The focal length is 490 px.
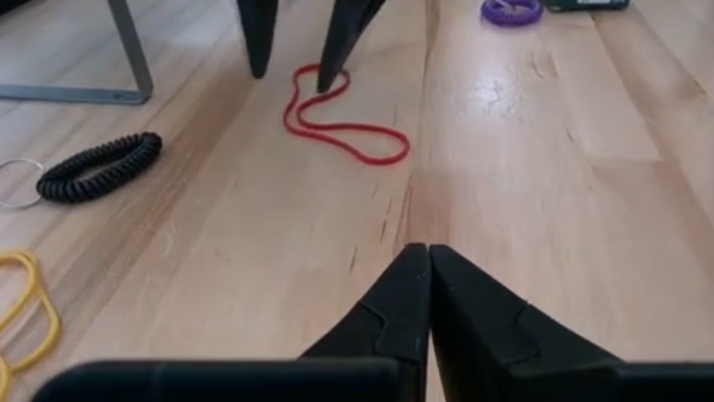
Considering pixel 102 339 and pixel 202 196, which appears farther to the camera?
pixel 202 196

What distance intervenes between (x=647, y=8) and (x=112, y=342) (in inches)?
18.61

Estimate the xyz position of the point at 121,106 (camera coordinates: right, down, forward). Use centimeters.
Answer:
(-14.9, -6.0, 31.4)

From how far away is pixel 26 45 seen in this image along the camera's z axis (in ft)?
1.299

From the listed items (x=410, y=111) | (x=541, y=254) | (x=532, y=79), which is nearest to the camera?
(x=541, y=254)

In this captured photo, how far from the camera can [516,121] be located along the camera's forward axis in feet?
0.920

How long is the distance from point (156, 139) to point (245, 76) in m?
0.094

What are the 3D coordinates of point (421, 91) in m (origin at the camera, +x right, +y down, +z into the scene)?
(0.043, -0.071, 0.311)

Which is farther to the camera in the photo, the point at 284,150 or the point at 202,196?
the point at 284,150

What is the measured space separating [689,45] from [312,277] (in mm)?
348

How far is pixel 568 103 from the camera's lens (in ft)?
0.960

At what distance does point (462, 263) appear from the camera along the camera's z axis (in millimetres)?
92

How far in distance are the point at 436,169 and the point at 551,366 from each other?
19.7 centimetres

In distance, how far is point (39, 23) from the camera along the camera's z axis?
0.433 metres

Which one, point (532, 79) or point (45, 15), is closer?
point (532, 79)

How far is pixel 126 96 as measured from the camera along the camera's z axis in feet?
1.046

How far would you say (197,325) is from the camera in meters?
0.186

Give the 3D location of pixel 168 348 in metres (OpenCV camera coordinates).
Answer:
(-0.067, 0.053, 0.179)

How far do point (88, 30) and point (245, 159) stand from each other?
25.3cm

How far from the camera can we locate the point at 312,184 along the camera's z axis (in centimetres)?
24.5

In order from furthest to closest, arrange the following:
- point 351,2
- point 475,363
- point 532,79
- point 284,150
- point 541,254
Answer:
point 532,79 → point 284,150 → point 351,2 → point 541,254 → point 475,363

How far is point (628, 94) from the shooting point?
0.981ft

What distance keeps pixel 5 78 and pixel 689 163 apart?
17.46 inches
